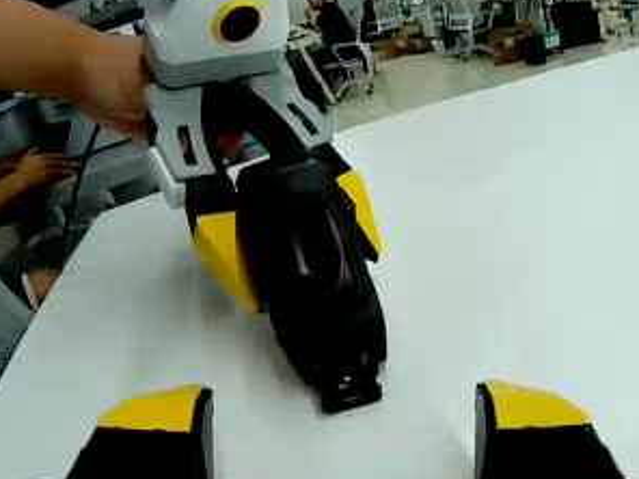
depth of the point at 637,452 I'd say 11.0 cm.
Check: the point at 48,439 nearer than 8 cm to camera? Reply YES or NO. NO
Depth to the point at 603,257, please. It's 20.0 cm away.
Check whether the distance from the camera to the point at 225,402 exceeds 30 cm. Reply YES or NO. NO
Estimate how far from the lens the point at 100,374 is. Approximately 22.8 cm.
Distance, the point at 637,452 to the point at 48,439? About 25.0 cm apart.
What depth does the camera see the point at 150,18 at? Roughly 21.7 cm.
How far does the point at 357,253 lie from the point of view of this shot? Estimated at 18.1 cm.
